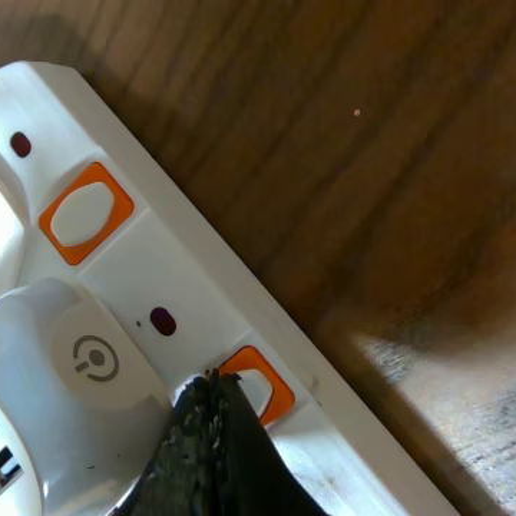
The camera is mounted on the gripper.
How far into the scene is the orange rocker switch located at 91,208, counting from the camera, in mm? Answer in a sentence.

From where the picture was taken, the orange rocker switch located at 91,208 is about 108 mm away.

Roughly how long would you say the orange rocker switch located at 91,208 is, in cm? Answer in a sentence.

Physically, the orange rocker switch located at 91,208 is about 2 cm in length.

